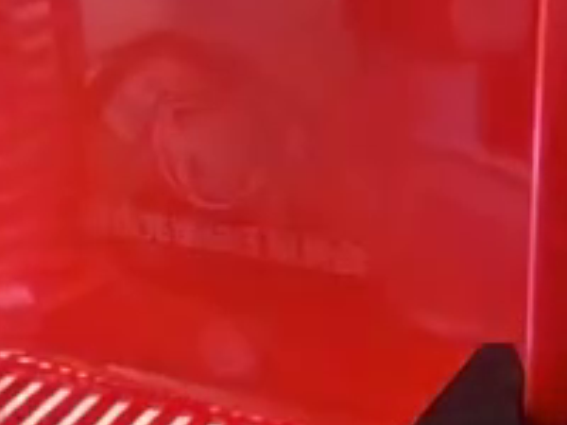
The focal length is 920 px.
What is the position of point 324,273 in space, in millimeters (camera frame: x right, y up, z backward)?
(9, -12, -184)

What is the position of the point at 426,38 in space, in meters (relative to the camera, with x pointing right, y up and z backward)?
(0.026, 0.031, -0.163)

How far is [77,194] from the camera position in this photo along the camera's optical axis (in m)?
0.207

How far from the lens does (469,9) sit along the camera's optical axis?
0.518 feet

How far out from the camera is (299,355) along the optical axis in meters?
0.190

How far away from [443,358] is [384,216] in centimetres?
3.0

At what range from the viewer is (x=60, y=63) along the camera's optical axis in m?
0.201

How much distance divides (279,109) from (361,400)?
6.0 cm

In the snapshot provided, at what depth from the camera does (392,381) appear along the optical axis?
18.0 cm

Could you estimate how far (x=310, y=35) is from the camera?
0.571ft

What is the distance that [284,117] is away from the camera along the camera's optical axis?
0.181m

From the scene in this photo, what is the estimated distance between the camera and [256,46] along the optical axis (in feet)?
0.590

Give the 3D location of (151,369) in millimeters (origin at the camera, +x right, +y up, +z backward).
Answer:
(-27, -34, -209)

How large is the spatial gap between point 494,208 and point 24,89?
4.07 inches

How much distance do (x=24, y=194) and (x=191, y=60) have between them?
2.05 inches

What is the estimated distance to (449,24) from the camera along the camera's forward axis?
0.526ft

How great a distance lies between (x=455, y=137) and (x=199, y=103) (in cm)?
5.3
